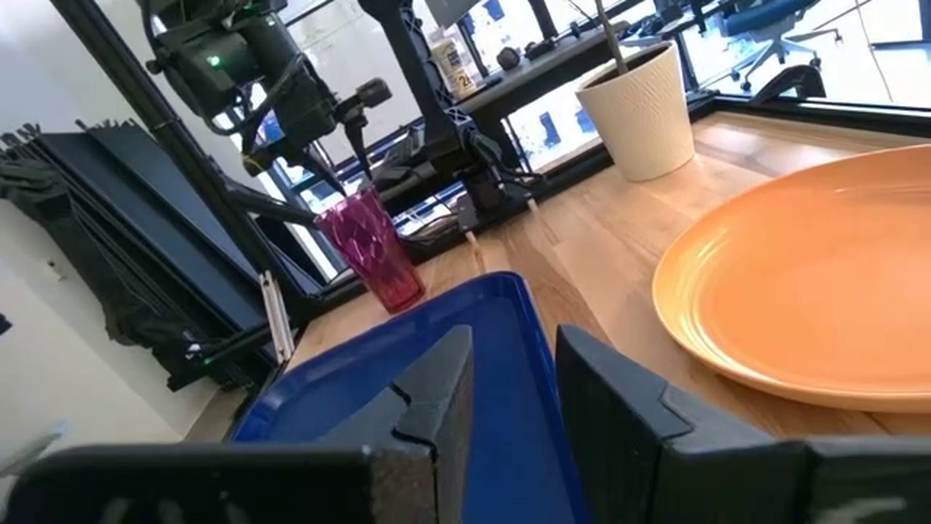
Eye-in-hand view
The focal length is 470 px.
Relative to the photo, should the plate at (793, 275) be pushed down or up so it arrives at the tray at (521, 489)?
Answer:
Down
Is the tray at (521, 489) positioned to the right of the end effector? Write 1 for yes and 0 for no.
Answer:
1
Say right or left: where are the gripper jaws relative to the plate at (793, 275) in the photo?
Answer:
Left
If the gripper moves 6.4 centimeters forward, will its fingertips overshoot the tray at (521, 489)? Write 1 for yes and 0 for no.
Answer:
0
